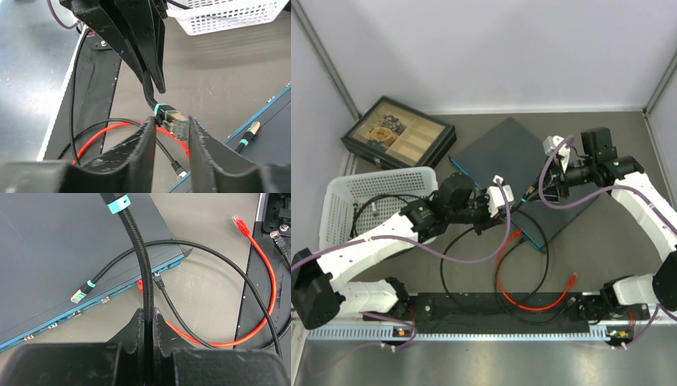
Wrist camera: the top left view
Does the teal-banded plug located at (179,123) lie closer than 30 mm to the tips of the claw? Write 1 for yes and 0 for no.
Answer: 1
